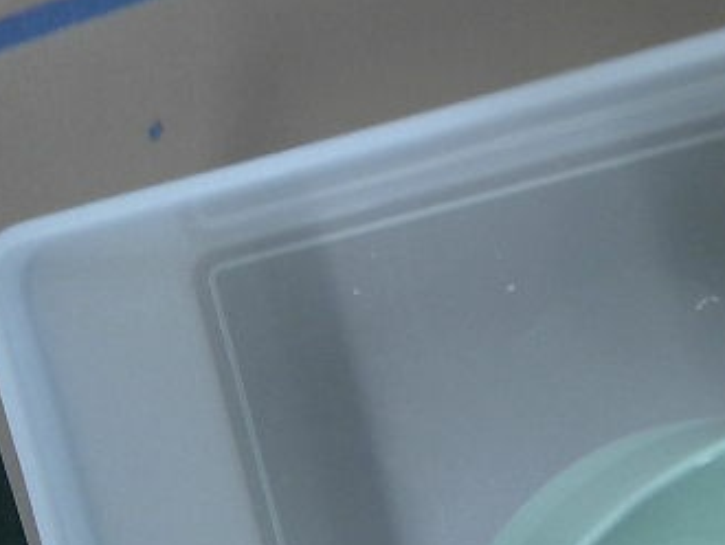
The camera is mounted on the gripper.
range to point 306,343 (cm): 30.9
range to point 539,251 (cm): 29.5
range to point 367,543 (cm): 31.0
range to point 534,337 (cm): 29.7
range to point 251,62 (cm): 30.7
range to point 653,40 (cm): 28.6
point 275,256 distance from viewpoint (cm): 30.9
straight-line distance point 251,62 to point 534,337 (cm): 11.7
